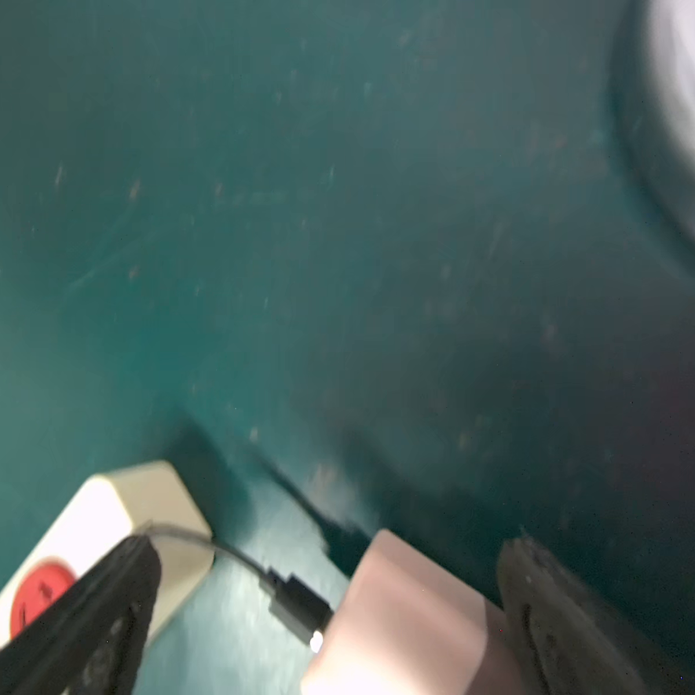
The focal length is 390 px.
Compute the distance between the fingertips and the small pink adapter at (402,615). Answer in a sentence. The distance from the fingertips to the small pink adapter at (402,615) is 2.1 centimeters.
